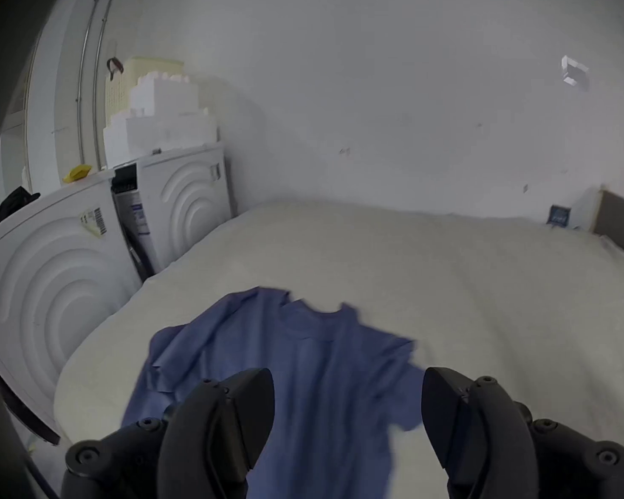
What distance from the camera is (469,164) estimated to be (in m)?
0.96

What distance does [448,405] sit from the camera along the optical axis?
70mm

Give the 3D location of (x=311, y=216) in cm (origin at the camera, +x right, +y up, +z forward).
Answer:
(-0.3, 13.3, 96.7)

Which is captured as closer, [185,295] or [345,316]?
[345,316]

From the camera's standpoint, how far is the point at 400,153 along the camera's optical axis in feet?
3.41

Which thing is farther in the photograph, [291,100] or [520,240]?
[291,100]

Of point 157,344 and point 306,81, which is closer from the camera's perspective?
point 157,344

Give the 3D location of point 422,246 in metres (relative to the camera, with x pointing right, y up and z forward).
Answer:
(0.340, 0.011, 0.690)

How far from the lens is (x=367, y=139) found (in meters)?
1.05

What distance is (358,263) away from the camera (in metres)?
0.62

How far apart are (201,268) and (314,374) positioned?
45.9 centimetres

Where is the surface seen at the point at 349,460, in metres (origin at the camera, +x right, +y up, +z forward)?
(0.035, -0.252, 0.212)

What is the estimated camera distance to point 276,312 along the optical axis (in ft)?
1.53

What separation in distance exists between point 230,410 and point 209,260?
2.175ft

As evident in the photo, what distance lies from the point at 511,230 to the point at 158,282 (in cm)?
131.7

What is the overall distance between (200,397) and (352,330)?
351 millimetres

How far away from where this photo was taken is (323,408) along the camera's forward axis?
28.0 cm

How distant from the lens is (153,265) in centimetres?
77.2

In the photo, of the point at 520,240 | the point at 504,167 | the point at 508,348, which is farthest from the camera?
the point at 504,167

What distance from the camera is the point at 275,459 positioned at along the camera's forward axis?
215 mm

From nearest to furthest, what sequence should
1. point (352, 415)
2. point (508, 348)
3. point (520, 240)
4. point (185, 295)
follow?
point (352, 415) → point (508, 348) → point (185, 295) → point (520, 240)

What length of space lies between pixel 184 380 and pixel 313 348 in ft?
0.73

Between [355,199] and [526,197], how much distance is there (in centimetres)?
96.0
